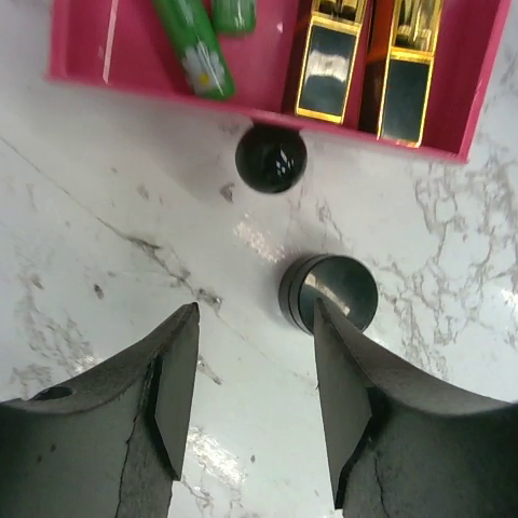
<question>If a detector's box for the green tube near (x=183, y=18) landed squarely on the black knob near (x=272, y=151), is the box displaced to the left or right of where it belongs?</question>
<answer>right</answer>
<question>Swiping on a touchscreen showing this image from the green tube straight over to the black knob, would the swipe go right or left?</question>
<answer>right</answer>
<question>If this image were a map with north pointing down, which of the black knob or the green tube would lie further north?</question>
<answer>the black knob</answer>
